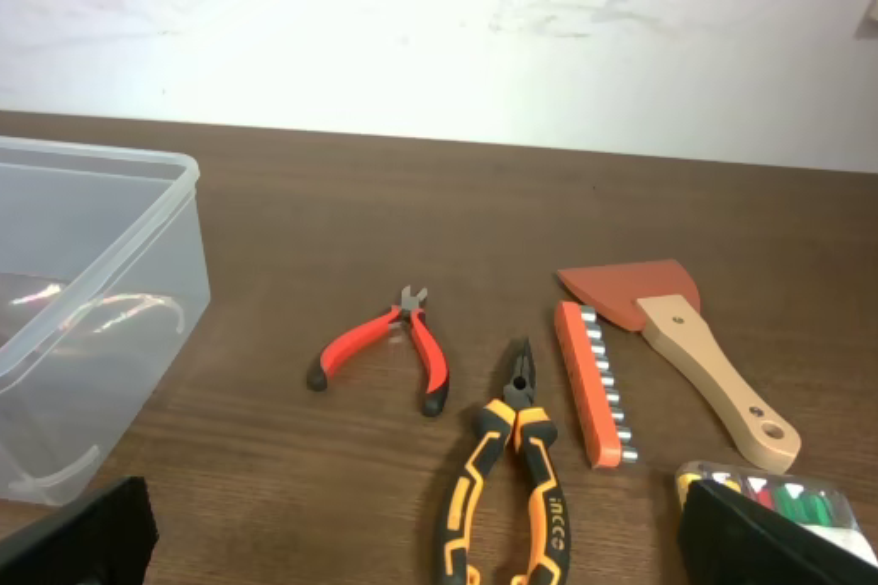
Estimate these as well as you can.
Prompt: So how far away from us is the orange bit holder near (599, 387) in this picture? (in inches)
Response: The depth is 11.9 in.

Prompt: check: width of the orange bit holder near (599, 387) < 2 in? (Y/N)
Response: Y.

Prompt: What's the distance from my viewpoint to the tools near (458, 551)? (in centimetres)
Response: It's about 22.4 cm away.

